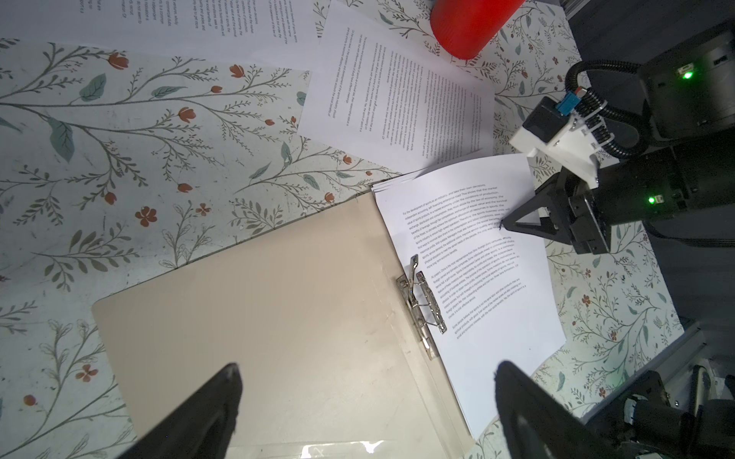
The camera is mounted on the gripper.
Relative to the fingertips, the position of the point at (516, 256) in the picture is higher.
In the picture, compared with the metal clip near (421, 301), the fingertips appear lower.
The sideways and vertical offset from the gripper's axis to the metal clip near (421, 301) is 2.7 inches to the right and 5.1 inches down.
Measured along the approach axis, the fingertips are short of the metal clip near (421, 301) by 7.3 inches.
